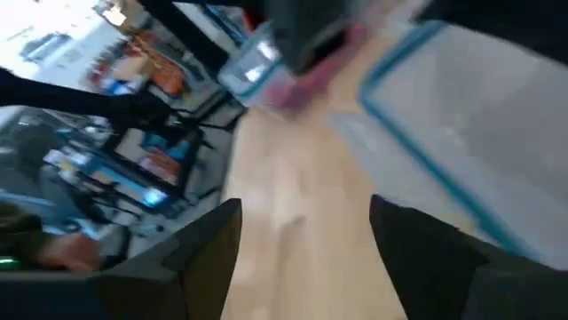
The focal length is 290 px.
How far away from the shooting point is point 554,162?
16.2 centimetres

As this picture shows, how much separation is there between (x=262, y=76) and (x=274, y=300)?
0.237 m

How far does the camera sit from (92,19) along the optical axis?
3.190 m

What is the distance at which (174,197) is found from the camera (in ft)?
7.179

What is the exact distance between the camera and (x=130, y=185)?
2.190 m

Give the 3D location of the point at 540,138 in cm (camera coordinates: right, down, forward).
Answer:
(15.6, -1.3, 17.3)

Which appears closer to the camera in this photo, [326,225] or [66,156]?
[326,225]

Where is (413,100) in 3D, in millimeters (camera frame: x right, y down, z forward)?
(120, -54, 265)

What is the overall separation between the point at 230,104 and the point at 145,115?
0.216 meters

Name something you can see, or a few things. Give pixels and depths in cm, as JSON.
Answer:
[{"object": "teal-rimmed container", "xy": [461, 106], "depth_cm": 22.5}]

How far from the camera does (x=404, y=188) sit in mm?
218

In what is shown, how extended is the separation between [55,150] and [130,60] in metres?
1.429

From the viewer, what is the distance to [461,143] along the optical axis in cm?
20.7

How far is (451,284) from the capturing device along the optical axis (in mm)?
63

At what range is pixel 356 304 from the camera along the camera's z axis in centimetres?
19.1

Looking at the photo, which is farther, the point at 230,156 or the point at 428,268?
the point at 230,156

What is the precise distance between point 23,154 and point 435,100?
9.065 feet
